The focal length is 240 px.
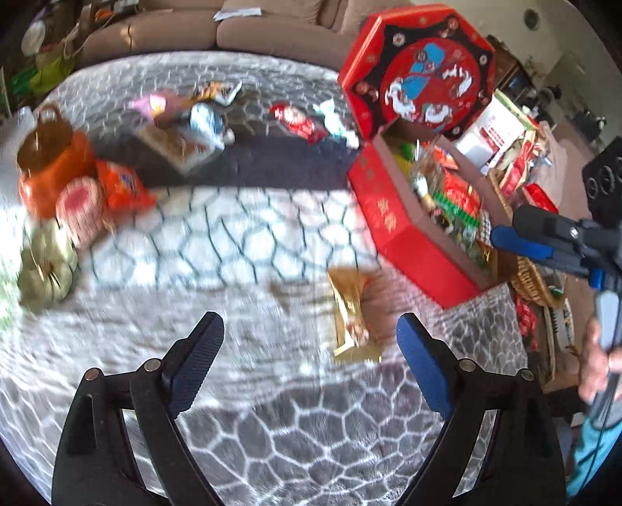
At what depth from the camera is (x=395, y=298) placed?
0.703ft

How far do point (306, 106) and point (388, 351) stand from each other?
35.3cm

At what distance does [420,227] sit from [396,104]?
19.8 cm

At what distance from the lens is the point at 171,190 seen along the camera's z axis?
18.6cm

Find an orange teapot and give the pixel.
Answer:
(46, 164)

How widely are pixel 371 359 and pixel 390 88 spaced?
309mm

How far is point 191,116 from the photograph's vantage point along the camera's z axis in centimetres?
21.5

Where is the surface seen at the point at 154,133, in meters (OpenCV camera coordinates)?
(-0.171, -0.129, 0.201)

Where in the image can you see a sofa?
(233,27)

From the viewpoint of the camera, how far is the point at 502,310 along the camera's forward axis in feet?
0.904

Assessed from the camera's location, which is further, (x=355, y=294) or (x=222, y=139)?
(x=222, y=139)

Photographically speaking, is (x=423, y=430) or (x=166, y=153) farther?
(x=166, y=153)

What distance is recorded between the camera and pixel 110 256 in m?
0.140

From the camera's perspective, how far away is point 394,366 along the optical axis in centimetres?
18.1

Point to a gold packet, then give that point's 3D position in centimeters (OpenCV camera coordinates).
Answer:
[350,311], at (3.0, 4.5, 17.2)

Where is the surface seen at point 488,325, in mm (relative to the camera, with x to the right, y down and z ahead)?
(243, 101, 248)

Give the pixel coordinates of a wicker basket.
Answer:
(533, 280)

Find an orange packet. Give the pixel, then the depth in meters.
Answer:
(122, 187), 0.139 meters

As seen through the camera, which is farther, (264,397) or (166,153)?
(166,153)

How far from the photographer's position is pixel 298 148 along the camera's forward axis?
268mm

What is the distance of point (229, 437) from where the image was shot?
11.6 centimetres

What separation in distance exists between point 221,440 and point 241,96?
0.395 m

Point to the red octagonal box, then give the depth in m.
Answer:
(393, 222), 0.212 m
